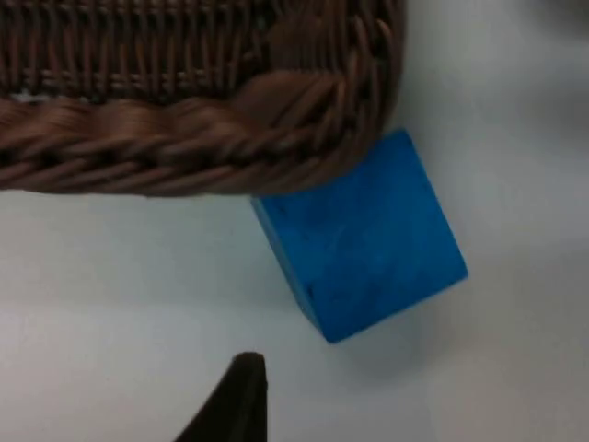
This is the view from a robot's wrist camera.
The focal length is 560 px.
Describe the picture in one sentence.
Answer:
A brown woven basket partly covers a blue block on a pale surface, with a dark gripper tip at the bottom edge.
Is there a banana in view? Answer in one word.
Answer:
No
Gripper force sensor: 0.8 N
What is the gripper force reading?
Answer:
The gripper force reading is 0.8 N.
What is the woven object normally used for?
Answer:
Holding or carrying things
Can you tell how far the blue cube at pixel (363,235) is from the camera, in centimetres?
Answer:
roughly 16.9 cm
